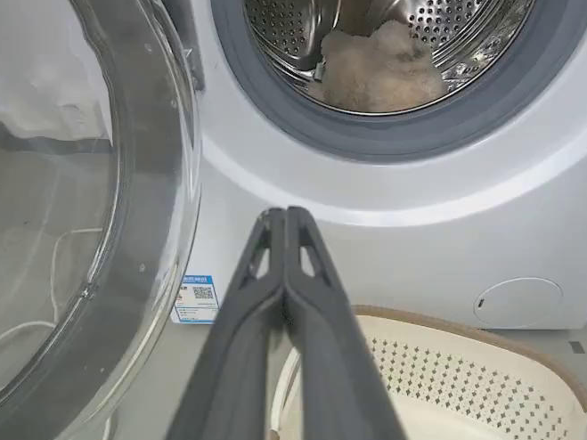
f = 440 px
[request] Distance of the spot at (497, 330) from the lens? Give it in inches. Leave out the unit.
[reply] 26.5
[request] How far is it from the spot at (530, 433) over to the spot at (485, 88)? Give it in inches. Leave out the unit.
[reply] 15.7
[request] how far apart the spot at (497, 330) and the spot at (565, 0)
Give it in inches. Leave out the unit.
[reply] 19.1
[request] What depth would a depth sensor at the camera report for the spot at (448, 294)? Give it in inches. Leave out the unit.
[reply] 23.4
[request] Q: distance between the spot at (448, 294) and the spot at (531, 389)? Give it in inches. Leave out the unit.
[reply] 5.8
